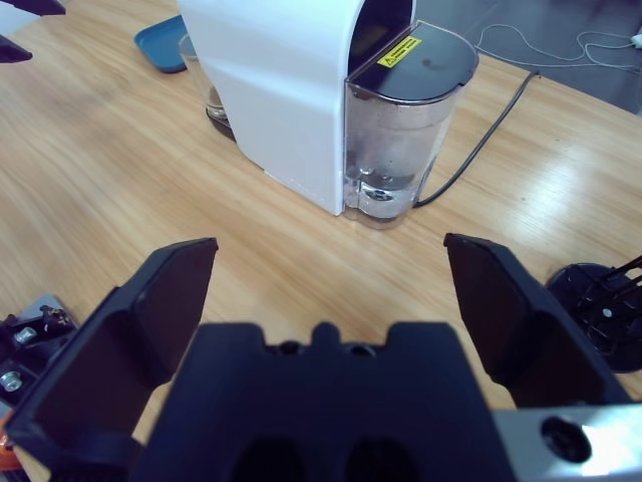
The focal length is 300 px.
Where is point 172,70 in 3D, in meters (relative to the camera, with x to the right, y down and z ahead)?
(-0.268, -0.315, 0.505)

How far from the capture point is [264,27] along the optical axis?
8.85 inches

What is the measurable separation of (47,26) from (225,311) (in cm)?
84.3

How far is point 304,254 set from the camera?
1.110 feet

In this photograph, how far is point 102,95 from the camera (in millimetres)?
491

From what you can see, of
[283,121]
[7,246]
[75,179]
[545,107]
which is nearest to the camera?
[283,121]

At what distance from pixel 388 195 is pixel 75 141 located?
47.6 centimetres

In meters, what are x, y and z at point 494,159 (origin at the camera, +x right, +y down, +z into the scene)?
(0.220, -0.128, 0.395)

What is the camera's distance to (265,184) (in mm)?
388

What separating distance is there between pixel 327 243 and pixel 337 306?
7.7 cm

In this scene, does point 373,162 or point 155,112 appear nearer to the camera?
point 373,162

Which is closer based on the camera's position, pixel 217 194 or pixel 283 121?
pixel 283 121

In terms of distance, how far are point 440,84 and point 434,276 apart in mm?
185

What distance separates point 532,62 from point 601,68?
16.27 inches

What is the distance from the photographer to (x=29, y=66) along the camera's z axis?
0.552 meters

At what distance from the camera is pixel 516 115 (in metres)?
0.433

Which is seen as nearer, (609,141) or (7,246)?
(7,246)

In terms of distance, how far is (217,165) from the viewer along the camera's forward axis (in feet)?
1.336

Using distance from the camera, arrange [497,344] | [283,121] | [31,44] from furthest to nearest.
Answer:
[31,44] → [283,121] → [497,344]

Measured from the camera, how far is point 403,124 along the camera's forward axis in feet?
0.713

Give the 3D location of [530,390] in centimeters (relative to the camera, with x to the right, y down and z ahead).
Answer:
(5.1, 3.4, 7.5)

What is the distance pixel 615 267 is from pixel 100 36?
36.97 inches

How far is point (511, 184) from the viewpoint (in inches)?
14.79
